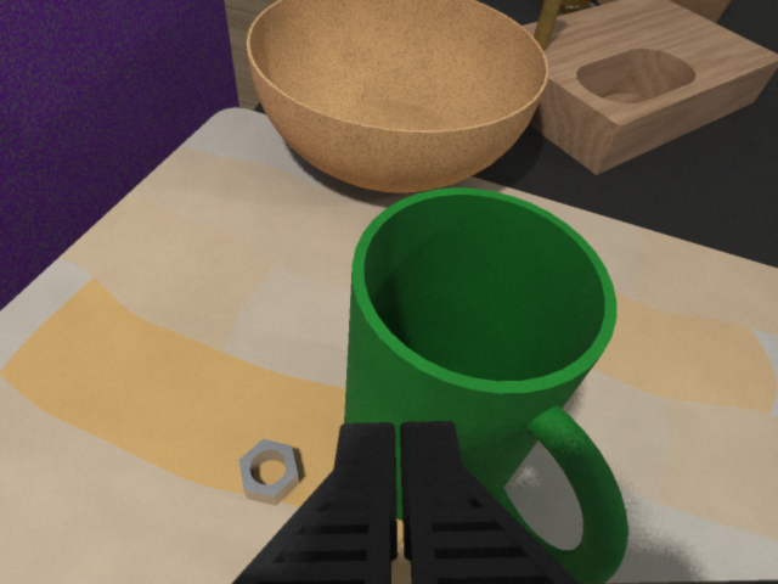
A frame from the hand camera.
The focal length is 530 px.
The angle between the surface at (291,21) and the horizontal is 84 deg.
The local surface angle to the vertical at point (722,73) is 90 deg.
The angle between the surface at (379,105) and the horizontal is 1 deg.
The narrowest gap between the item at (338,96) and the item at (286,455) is 13.2 centimeters.
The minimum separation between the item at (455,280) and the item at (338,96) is 7.9 centimeters.
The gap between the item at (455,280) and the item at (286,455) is 1.9 centimeters.
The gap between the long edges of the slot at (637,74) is 5.0 centimeters.
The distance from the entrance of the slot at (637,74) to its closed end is 3.5 centimeters.
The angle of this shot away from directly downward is 39 deg.
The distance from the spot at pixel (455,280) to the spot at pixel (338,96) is 21.4 centimeters.
